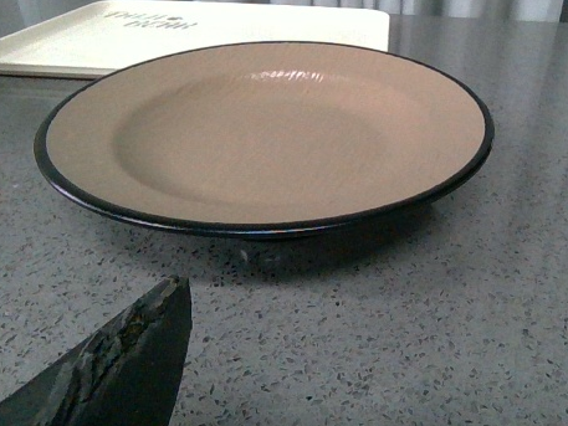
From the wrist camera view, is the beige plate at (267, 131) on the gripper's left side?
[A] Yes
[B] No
A
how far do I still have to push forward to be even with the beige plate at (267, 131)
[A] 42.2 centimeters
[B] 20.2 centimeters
B
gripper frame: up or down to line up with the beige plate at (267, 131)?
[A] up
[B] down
B
